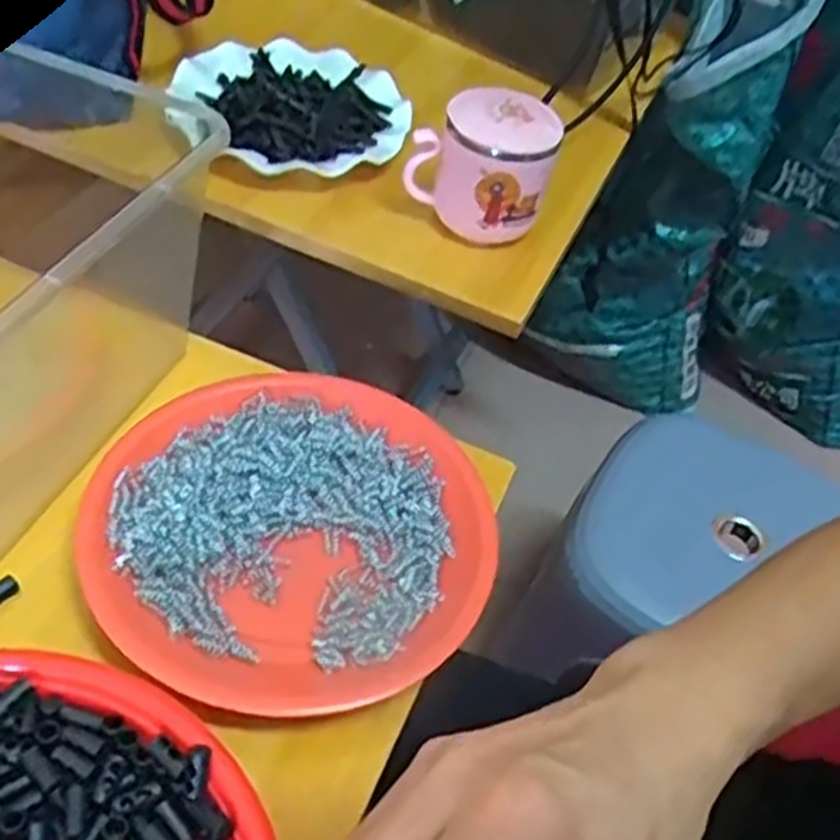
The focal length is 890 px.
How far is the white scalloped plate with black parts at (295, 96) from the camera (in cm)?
70.5
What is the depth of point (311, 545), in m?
0.43
